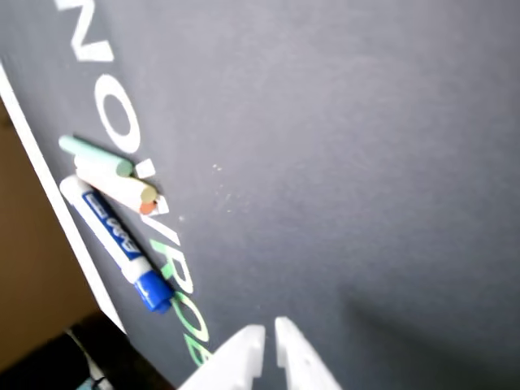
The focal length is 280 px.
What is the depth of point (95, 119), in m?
0.164
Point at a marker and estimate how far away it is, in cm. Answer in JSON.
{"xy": [156, 292], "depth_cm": 18.5}
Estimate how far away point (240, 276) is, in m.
0.129
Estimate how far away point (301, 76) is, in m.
0.071
